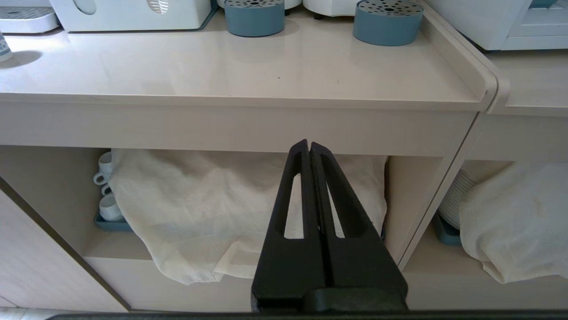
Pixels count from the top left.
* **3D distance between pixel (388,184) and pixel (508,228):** 29.4 cm
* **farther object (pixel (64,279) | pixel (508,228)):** pixel (64,279)
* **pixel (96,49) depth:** 52.8 cm
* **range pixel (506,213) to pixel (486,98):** 43.4 cm
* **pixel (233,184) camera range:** 68.3 cm
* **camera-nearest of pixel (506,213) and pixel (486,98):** pixel (486,98)
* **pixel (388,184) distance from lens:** 72.5 cm
